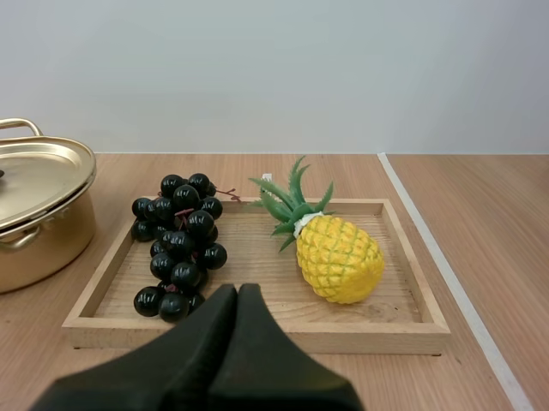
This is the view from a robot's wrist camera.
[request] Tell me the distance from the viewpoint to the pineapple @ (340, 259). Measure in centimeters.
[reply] About 22.5 cm.
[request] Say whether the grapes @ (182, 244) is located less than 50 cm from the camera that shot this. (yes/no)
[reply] Yes.
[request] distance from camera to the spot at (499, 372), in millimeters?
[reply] About 223 mm.
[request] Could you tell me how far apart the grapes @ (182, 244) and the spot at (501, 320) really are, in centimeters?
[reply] About 25.2 cm.
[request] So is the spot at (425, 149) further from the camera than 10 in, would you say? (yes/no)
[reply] Yes.
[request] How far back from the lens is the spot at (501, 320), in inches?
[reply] About 10.1 in.
